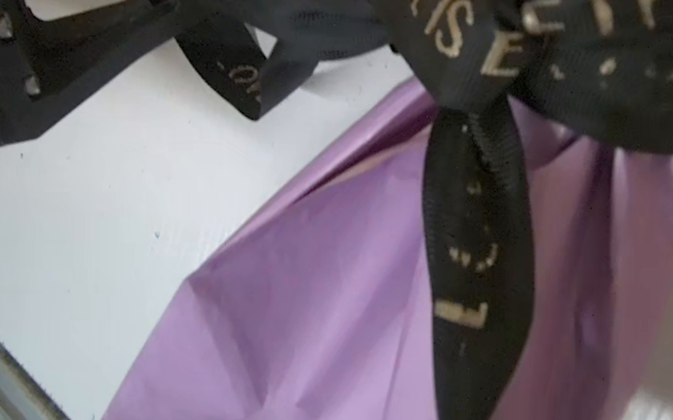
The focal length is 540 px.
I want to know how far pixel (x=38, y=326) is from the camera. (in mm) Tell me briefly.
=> In camera coordinates, pixel (x=38, y=326) has a depth of 316 millimeters.
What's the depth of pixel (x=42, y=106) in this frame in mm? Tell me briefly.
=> The distance from the camera to pixel (x=42, y=106) is 192 millimeters.
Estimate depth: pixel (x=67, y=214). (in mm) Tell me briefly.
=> The z-distance from the camera to pixel (x=67, y=214) is 299 millimeters.
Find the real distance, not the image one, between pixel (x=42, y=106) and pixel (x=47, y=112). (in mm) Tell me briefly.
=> The estimated distance from pixel (x=47, y=112) to pixel (x=42, y=106) is 3 millimeters.
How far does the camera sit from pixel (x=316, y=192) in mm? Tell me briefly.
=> Seen from the camera, pixel (x=316, y=192) lies at a depth of 156 millimeters.
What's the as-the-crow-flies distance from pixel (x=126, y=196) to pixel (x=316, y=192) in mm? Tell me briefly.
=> The estimated distance from pixel (x=316, y=192) to pixel (x=126, y=196) is 143 millimeters.
